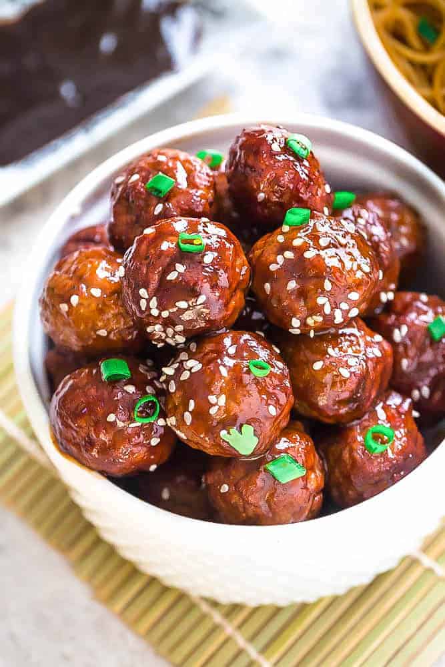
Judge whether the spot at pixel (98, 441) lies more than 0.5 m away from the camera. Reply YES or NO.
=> NO
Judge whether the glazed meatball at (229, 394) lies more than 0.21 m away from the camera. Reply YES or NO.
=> YES
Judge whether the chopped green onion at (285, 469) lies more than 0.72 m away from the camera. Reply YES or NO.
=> NO
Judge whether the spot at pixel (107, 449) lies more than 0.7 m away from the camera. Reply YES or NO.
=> NO
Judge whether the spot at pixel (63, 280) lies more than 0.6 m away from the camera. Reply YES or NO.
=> NO
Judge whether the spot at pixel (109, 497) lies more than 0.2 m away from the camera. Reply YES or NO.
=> YES
